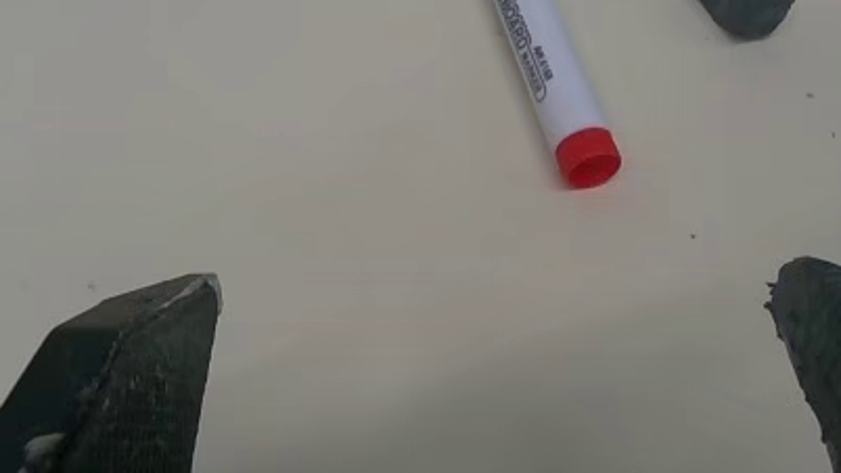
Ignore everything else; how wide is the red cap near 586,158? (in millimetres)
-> 13mm
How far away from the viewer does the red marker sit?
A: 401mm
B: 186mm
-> B: 186mm
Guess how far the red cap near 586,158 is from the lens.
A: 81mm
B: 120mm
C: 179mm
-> C: 179mm
